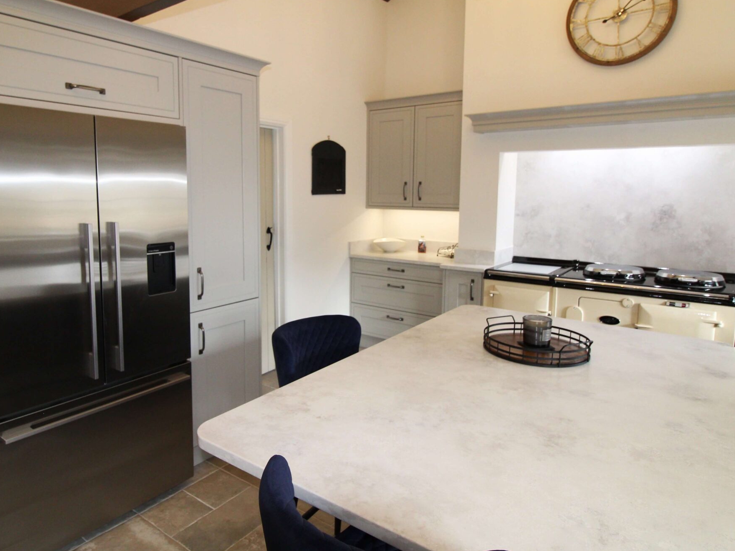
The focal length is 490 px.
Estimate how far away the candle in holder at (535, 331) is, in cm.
183.8
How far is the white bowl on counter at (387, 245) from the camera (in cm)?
483.6
